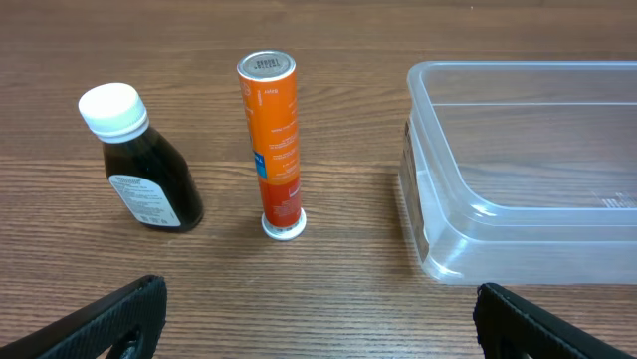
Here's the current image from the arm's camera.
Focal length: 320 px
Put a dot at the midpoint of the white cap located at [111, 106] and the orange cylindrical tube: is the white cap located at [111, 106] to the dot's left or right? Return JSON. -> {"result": "left"}
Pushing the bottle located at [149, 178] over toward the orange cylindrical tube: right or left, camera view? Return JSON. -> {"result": "right"}
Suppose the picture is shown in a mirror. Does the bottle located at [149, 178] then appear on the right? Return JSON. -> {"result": "yes"}
